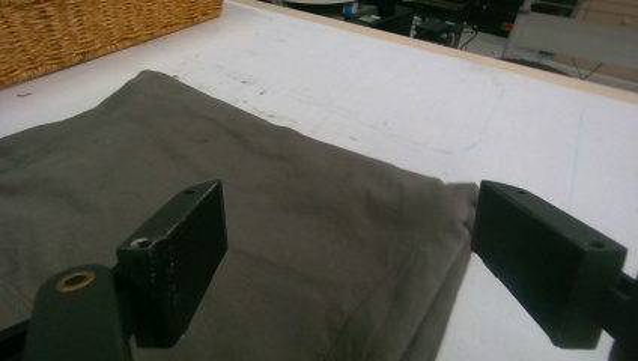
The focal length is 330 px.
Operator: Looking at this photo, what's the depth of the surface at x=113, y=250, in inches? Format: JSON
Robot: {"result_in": 7.0}
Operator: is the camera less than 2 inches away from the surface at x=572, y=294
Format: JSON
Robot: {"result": false}
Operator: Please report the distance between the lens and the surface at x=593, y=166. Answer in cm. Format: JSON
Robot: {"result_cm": 25.3}
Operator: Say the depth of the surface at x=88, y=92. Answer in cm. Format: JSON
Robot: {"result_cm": 31.7}
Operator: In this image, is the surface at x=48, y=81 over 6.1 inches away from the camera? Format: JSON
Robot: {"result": true}
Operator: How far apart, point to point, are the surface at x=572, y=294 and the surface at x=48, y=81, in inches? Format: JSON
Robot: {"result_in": 17.3}
